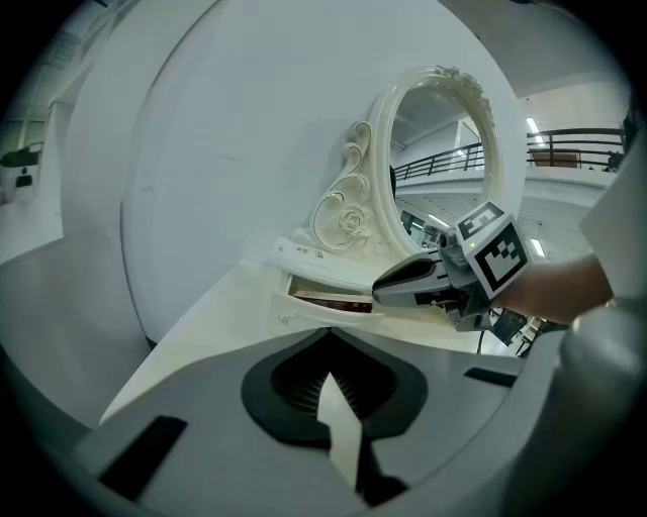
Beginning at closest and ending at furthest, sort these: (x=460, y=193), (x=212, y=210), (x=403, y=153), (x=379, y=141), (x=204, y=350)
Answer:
(x=204, y=350), (x=379, y=141), (x=212, y=210), (x=460, y=193), (x=403, y=153)

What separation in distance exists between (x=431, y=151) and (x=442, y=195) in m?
1.583

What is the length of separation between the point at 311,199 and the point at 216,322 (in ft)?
1.047

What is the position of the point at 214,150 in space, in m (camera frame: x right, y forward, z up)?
(-0.282, 0.293, 0.272)

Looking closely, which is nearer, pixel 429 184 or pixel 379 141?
pixel 379 141

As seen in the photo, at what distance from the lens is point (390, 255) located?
397mm

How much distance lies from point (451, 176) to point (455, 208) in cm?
145.7

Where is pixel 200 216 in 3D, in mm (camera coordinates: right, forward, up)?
(-339, 342, 110)

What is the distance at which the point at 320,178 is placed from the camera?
344 millimetres

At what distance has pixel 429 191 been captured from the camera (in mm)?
3978

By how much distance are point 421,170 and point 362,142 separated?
5849mm

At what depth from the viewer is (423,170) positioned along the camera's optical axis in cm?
425.6

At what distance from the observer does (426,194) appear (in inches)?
167.95

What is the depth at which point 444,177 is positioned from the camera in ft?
11.136

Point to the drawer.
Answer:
(329, 300)

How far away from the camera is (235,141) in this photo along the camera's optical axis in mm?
294

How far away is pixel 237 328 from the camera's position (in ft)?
0.639

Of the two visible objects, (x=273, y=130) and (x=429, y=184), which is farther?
(x=429, y=184)
